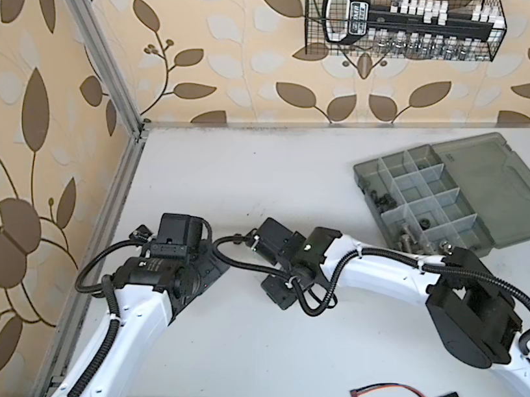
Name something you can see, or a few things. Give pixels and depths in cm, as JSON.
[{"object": "grey compartment organizer box", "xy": [477, 188], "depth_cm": 109.8}, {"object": "red black cable", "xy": [360, 390], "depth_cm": 82.6}]
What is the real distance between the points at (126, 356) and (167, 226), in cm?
20.9
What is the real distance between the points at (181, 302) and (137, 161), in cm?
66.1
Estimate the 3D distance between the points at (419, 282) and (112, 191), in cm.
87.1
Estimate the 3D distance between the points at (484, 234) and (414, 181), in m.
0.202
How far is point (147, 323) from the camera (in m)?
0.529
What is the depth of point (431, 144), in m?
1.140
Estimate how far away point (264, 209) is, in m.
1.063
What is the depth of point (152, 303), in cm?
54.2
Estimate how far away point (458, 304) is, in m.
0.558
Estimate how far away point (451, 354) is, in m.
0.610
